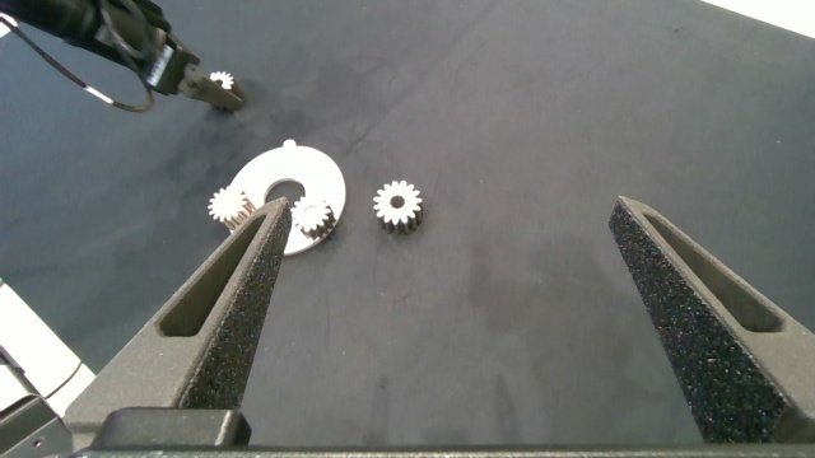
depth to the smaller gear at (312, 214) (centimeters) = 44.4
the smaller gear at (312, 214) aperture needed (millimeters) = 50
